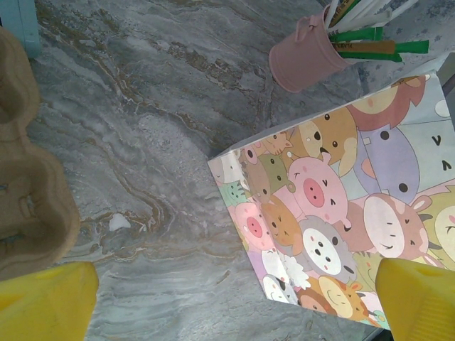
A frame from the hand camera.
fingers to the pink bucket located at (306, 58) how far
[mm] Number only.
409

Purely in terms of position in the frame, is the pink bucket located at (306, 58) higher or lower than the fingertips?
higher

